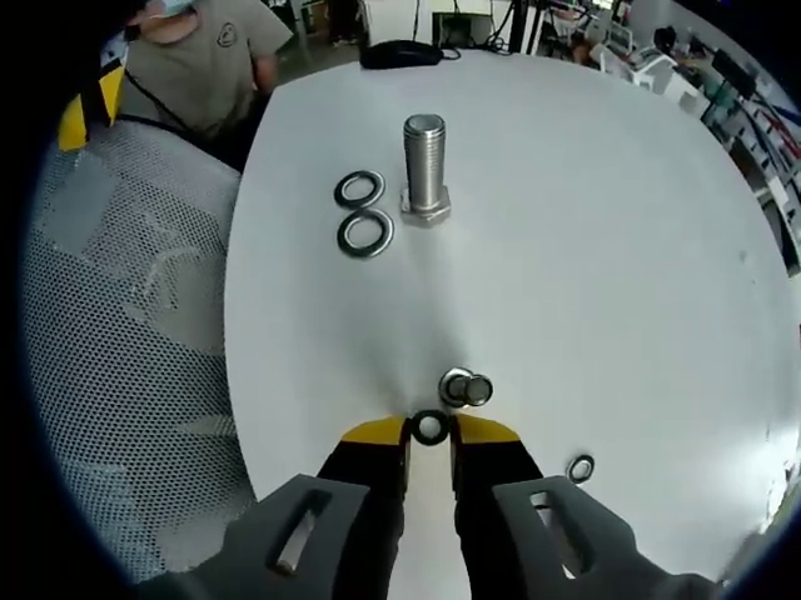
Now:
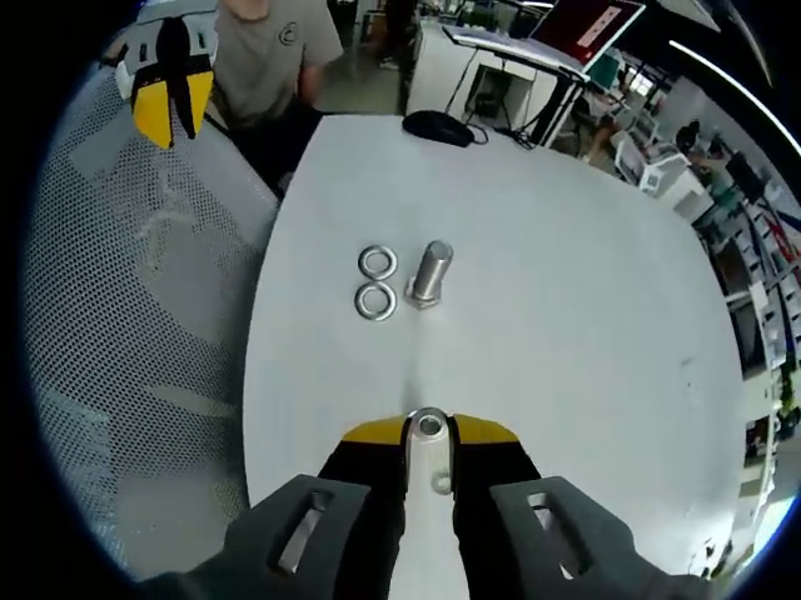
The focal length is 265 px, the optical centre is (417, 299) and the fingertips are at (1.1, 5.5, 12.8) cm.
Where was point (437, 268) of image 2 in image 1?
[428, 147]
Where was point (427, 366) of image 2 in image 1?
[448, 296]
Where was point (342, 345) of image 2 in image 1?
[332, 299]
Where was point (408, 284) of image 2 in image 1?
[403, 197]
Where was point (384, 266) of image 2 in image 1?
[369, 190]
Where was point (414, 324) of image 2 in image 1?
[422, 246]
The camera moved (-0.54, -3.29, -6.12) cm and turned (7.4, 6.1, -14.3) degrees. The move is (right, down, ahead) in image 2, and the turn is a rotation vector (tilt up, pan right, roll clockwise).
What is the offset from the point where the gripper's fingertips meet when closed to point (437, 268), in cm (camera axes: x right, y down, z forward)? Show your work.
Same point in image 1: (428, 147)
Lens distortion: too large to triangulate
Depth: about 18.0 cm
Right of the camera = (x - centre x) * depth / focal length = (437 - 417) * 18.0 / 265 = 1.4 cm
Down from the camera = (y - centre y) * depth / focal length = (268 - 299) * 18.0 / 265 = -2.1 cm
From the fingertips = (right, down, depth) - fingertips = (1.4, -2.1, 18.0) - (1.1, 5.5, 12.8) = (0.3, -7.6, 5.2) cm
Between the fingers? no
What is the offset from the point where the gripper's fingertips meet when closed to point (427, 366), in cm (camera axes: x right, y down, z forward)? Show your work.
Same point in image 1: (448, 296)
Lens distortion: too large to triangulate
Depth: about 20.8 cm
Right of the camera = (x - centre x) * depth / focal length = (427 - 417) * 20.8 / 265 = 0.8 cm
Down from the camera = (y - centre y) * depth / focal length = (366 - 299) * 20.8 / 265 = 5.3 cm
From the fingertips = (right, down, depth) - fingertips = (0.8, 5.3, 20.8) - (1.1, 5.5, 12.8) = (-0.3, -0.2, 8.0) cm
Between the fingers? no
